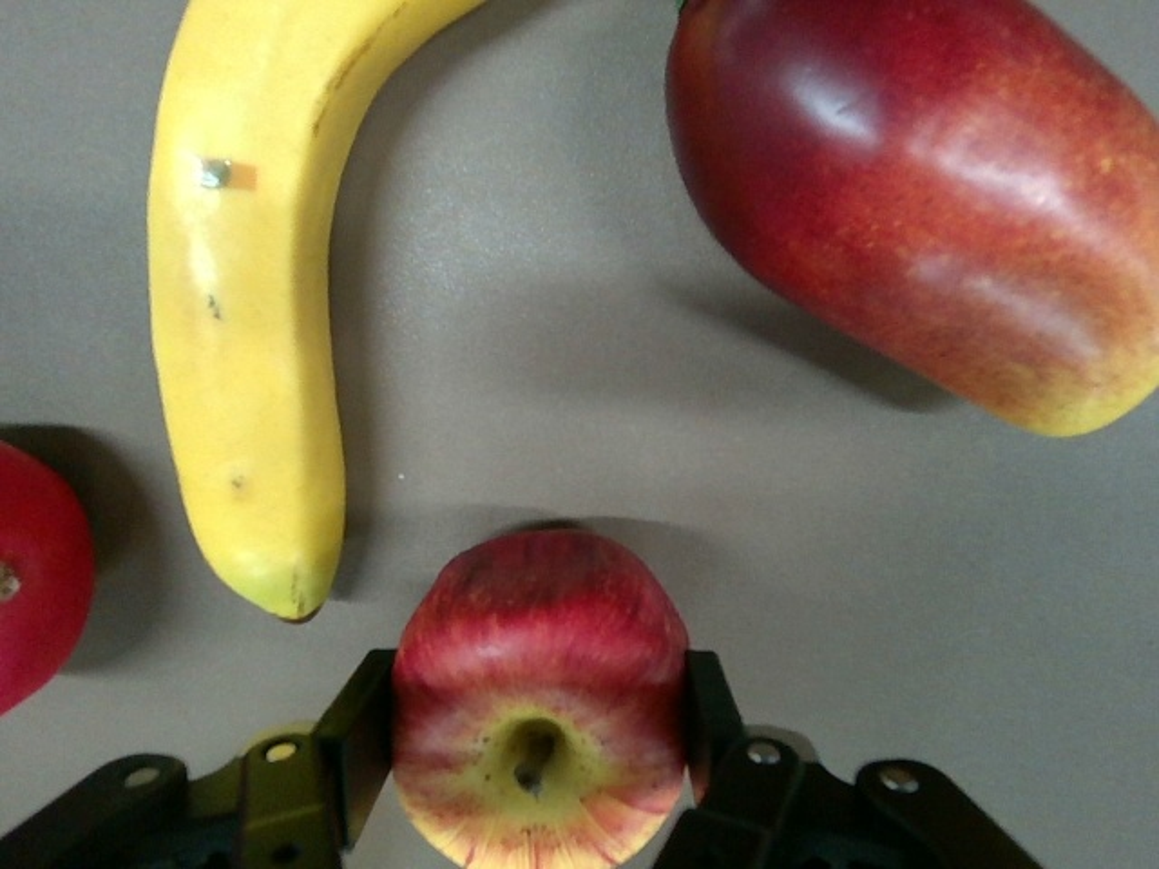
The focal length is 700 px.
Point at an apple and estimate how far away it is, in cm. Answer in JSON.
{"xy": [536, 674], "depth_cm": 13.2}
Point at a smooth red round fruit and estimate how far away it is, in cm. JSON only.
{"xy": [46, 538], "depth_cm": 16.3}
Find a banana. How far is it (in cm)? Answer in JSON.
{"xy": [272, 85], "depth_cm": 13.6}
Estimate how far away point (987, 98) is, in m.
0.113
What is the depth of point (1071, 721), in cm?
19.7
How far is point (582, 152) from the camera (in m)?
0.170
